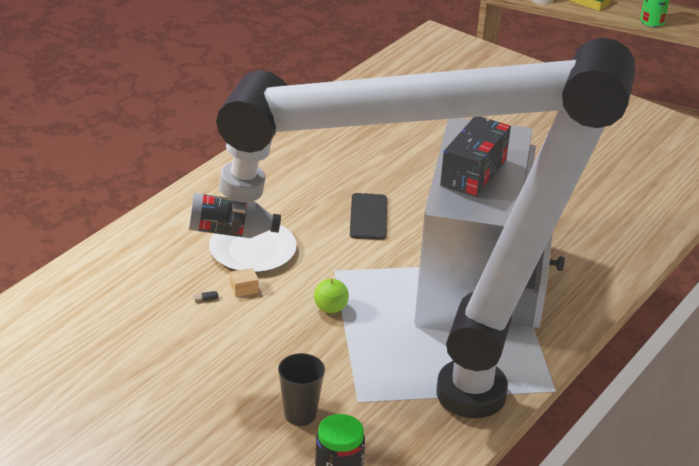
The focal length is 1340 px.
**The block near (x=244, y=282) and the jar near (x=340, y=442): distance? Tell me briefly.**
Roughly 0.52 m in a straight line.

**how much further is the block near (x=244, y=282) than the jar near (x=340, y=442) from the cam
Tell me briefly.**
The block near (x=244, y=282) sits 0.44 m further back.

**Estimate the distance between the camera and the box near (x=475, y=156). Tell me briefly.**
2.24 m or so.

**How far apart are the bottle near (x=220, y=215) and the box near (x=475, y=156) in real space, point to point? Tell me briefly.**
Roughly 0.44 m in a straight line.

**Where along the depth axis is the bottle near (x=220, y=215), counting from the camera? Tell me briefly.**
The bottle near (x=220, y=215) sits about 2.12 m away.

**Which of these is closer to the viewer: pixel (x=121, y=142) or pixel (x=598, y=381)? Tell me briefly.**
Pixel (x=598, y=381) is closer to the camera.

